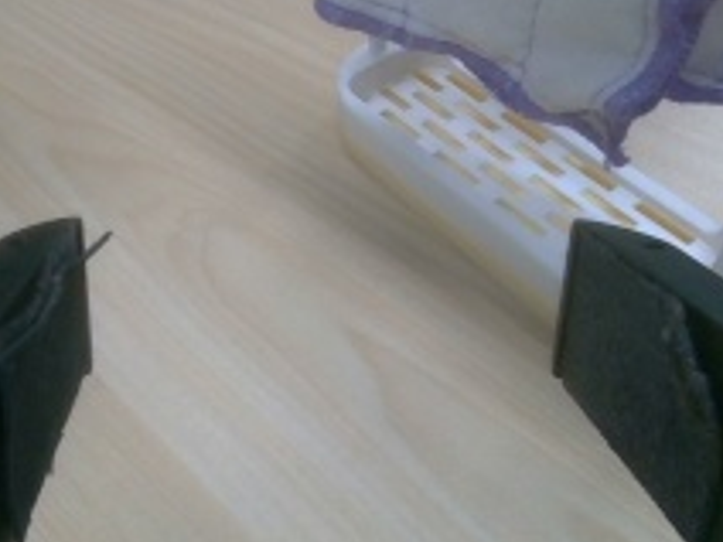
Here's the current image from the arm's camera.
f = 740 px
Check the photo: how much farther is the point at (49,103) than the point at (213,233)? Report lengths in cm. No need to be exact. 5
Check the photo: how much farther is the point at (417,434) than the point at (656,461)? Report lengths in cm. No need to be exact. 14
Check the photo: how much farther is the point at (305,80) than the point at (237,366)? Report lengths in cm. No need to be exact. 9
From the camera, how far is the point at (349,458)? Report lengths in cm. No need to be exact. 23
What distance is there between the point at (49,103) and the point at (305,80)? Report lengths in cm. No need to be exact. 12
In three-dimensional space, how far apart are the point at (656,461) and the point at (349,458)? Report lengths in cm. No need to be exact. 15
